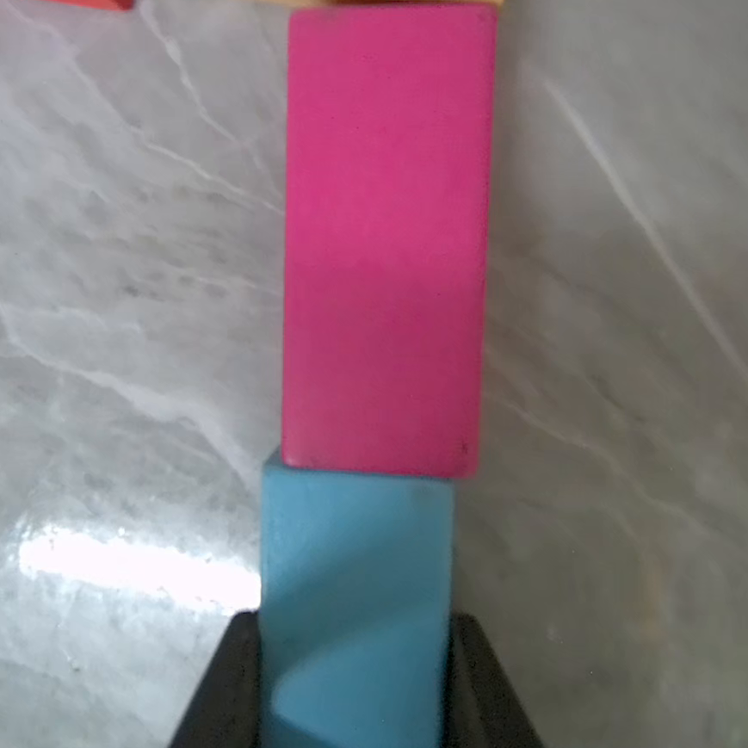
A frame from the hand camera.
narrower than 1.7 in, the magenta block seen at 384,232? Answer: Yes
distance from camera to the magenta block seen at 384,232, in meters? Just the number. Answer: 0.080
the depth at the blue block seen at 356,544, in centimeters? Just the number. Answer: 8.4
